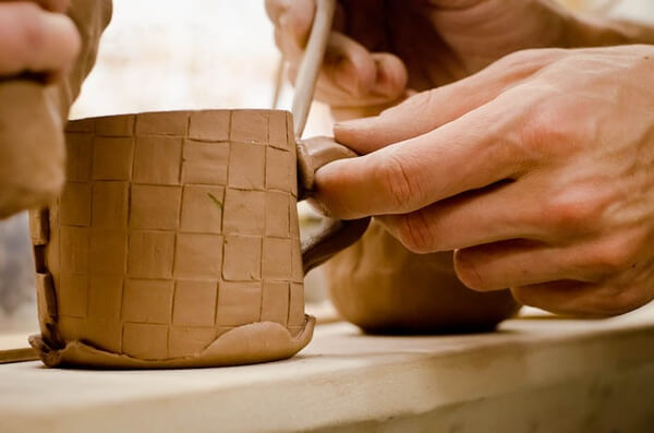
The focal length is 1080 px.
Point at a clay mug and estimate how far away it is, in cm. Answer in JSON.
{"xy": [181, 241], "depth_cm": 34.3}
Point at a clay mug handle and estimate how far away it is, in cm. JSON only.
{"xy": [330, 227], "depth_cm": 39.4}
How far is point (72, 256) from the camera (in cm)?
34.7
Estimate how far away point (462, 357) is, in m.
0.384
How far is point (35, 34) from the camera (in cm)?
25.7
